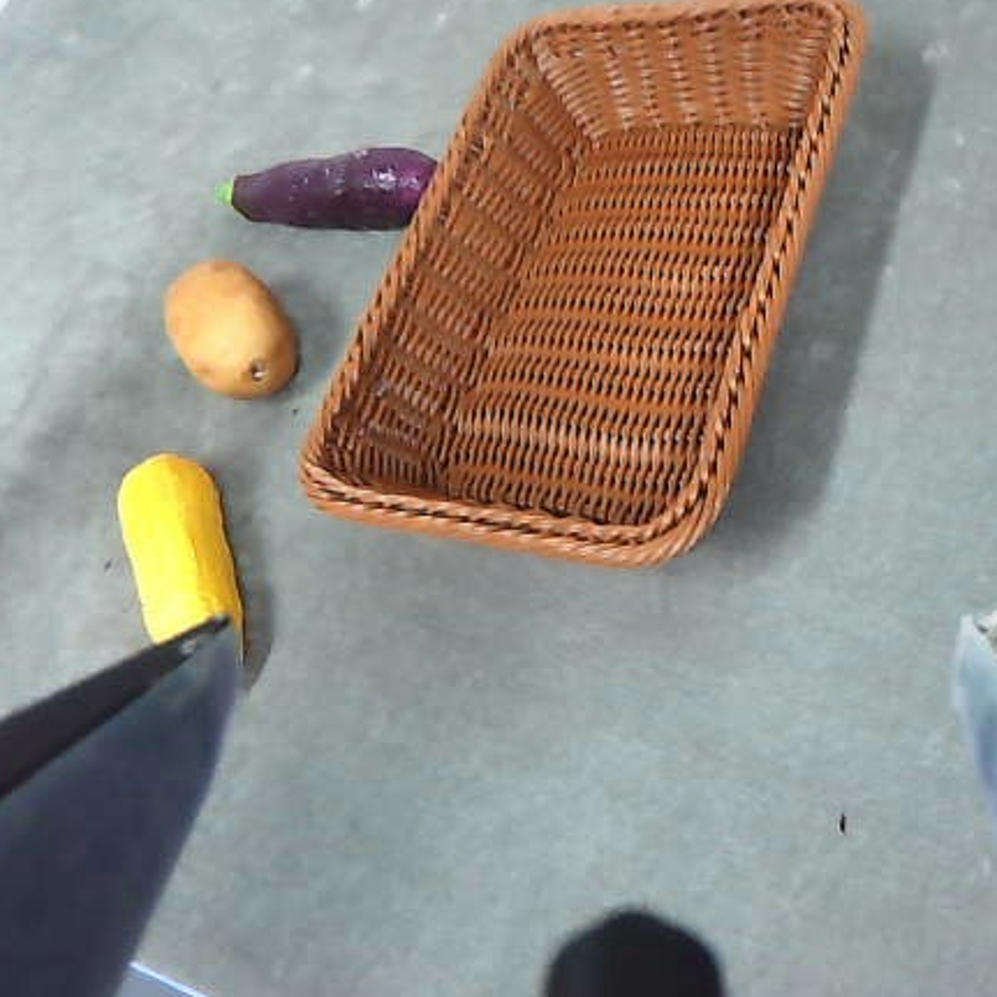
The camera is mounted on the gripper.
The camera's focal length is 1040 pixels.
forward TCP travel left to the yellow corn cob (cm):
31.7
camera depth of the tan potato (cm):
52.3
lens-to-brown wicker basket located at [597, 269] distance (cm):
51.2
